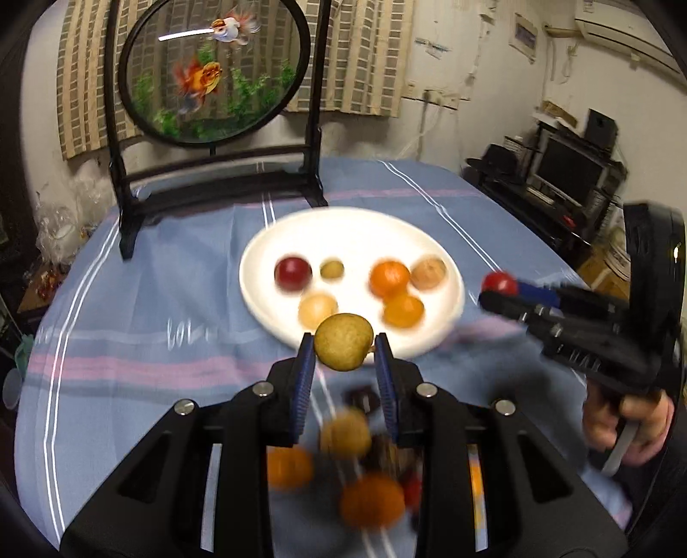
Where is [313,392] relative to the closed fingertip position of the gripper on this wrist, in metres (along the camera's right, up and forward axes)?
(-0.025, -0.070, 0.080)

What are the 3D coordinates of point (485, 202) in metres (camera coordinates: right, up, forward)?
(0.333, 0.163, 0.542)

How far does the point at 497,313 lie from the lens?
0.160 m

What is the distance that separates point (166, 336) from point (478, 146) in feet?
5.216

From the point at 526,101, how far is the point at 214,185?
5.789 ft

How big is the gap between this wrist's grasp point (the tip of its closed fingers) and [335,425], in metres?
0.083

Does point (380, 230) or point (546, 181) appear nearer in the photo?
point (380, 230)

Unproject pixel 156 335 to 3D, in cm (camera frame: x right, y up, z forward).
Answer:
(-19.8, -6.7, 22.2)

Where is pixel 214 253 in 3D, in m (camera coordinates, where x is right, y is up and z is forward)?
(-0.170, 0.025, 0.321)

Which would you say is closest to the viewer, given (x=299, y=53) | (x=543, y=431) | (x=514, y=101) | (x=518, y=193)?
(x=543, y=431)

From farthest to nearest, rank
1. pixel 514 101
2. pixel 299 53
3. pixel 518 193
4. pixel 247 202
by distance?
pixel 514 101
pixel 518 193
pixel 247 202
pixel 299 53

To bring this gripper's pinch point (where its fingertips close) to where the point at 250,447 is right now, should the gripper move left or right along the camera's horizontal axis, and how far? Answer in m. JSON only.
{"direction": "left", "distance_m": 0.022}

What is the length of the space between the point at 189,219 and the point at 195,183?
0.061 metres

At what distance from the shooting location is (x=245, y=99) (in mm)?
324

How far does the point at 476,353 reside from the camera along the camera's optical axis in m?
0.248

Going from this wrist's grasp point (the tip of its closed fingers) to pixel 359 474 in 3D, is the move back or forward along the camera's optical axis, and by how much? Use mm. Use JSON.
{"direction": "forward", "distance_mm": 28}

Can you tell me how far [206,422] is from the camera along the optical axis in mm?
63

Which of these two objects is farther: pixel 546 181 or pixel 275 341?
pixel 546 181

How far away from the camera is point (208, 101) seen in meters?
0.300

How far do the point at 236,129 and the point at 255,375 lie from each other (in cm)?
35.7

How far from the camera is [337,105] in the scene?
888 mm

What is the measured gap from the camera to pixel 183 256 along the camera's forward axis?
315 mm

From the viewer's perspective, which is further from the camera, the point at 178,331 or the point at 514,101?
the point at 514,101

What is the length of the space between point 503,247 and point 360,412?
0.386m

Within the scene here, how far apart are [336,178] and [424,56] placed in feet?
3.066

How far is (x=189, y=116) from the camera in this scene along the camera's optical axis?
300 mm

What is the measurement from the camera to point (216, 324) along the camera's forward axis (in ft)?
0.808
